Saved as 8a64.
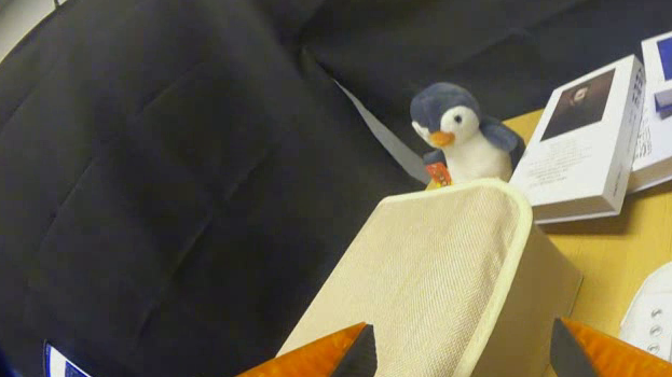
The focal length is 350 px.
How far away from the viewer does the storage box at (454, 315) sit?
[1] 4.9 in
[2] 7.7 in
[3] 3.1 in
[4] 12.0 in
[2]
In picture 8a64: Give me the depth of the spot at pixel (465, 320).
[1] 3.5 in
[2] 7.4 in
[2]
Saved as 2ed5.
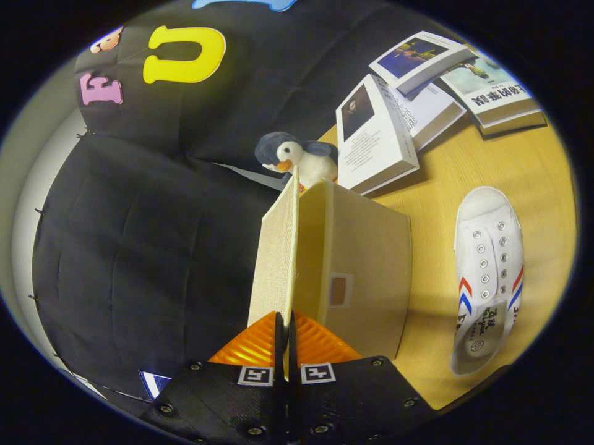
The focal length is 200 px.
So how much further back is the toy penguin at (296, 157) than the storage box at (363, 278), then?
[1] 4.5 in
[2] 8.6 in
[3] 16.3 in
[2]
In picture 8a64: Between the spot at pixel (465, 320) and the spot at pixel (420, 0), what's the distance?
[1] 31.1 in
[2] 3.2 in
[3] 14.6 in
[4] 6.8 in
[1]
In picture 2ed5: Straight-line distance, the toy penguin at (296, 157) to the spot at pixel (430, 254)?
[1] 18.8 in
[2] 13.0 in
[2]
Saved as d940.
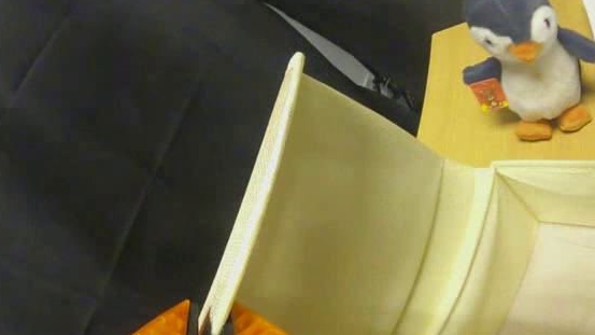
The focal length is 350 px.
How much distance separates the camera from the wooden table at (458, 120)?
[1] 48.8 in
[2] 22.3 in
[2]
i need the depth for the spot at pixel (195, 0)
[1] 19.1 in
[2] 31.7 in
[2]
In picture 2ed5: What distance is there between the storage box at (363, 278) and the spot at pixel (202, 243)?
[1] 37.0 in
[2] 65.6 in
[1]
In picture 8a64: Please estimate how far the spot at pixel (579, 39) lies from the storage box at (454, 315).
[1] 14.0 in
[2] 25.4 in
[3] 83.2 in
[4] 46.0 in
[2]
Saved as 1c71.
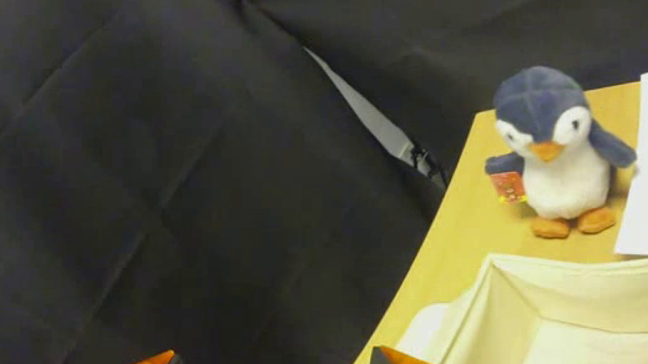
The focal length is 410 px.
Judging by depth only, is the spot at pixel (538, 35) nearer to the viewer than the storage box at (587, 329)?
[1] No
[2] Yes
[1]
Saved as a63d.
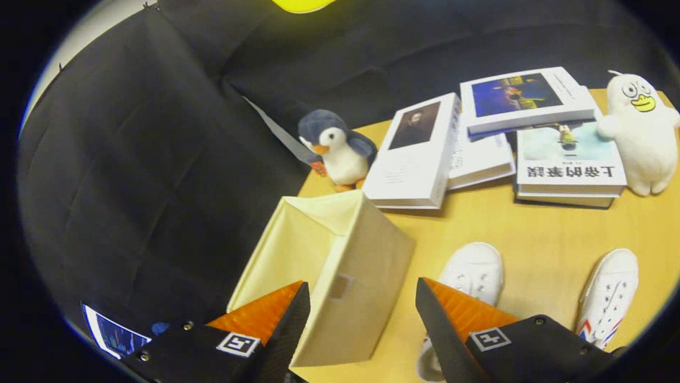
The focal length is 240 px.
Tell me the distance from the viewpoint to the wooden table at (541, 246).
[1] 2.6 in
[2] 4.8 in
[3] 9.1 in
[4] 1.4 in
[3]
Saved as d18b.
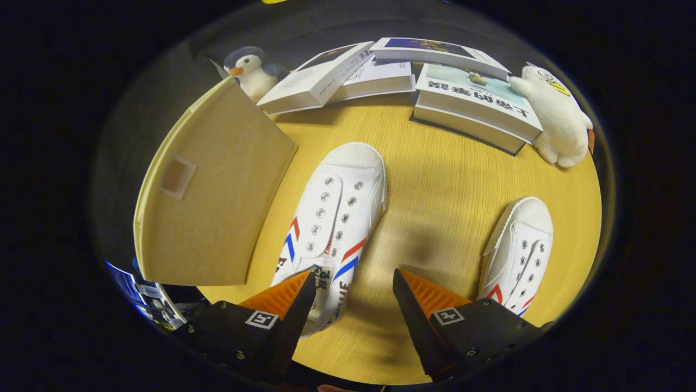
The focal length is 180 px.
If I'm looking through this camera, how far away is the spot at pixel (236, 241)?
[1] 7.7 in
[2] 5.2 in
[1]
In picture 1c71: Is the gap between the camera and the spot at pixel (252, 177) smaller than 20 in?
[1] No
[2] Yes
[1]
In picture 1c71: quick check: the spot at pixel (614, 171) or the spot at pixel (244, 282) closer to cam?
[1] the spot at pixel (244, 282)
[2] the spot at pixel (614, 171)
[2]
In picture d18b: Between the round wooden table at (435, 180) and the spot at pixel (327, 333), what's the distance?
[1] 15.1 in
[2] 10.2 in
[2]
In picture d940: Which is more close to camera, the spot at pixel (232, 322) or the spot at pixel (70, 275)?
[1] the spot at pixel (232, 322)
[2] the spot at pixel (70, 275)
[1]
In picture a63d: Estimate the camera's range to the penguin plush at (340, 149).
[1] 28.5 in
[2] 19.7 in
[2]
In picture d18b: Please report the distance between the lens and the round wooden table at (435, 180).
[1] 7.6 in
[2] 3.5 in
[1]
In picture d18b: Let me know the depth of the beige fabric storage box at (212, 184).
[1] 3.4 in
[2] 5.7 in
[2]
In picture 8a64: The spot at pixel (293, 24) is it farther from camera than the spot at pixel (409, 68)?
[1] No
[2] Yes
[2]
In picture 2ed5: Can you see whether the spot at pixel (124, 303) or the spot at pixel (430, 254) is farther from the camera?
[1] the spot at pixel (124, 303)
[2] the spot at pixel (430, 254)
[1]
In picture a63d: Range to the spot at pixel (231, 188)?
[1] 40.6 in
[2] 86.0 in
[1]
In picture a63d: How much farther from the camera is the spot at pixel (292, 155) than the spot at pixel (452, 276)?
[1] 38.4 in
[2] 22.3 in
[1]
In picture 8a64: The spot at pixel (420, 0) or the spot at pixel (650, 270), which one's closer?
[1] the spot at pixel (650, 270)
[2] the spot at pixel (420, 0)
[1]
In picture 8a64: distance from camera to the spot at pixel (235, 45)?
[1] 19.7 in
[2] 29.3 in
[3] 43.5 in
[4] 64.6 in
[3]
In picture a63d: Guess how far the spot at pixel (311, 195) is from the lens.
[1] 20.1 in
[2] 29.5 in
[2]
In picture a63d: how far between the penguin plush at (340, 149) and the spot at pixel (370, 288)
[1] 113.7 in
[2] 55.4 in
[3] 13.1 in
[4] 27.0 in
[3]
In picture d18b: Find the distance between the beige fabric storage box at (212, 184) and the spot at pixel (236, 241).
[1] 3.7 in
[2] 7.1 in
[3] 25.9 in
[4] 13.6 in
[1]
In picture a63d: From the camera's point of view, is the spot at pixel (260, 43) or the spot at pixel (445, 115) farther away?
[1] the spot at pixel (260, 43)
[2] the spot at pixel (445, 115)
[1]
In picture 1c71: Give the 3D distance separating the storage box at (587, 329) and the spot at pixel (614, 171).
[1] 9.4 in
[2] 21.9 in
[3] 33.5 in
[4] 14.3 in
[1]
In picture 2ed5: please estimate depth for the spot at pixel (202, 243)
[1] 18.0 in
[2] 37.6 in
[2]
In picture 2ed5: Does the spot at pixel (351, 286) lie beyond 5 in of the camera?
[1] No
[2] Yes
[2]
